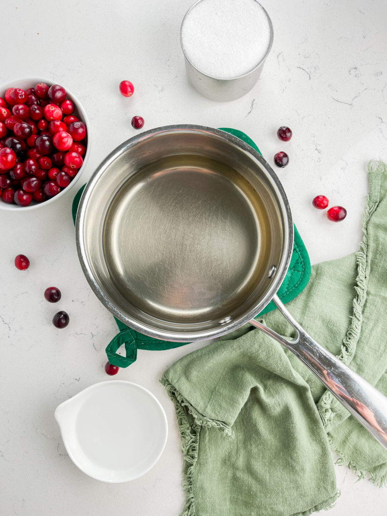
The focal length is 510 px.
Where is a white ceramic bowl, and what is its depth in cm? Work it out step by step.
Location: (113, 430)
Opposite edges: (55, 417), (165, 441)
Apparent size = sqrt((165 - 55)^2 + (441 - 417)^2) = 113 px
True size ≈ 9.2 cm
Depth = focal length * true size / apparent size = 510 * 9.2 / 113 = 41.5 cm
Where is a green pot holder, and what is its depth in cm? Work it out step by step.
Location: (155, 344)
Opposite edges: (107, 348), (301, 241)
Apparent size = sqrt((301 - 107)^2 + (348 - 241)^2) = 222 px
True size ≈ 18.1 cm
Depth = focal length * true size / apparent size = 510 * 18.1 / 222 = 41.6 cm
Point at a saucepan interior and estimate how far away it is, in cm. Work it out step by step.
Location: (185, 232)
Opposite edges: (93, 175), (274, 292)
Apparent size = sqrt((274 - 93)^2 + (292 - 175)^2) = 216 px
True size ≈ 17.4 cm
Depth = focal length * true size / apparent size = 510 * 17.4 / 216 = 41.1 cm
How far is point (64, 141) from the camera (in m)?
0.378
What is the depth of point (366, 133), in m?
0.436
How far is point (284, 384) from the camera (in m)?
0.417
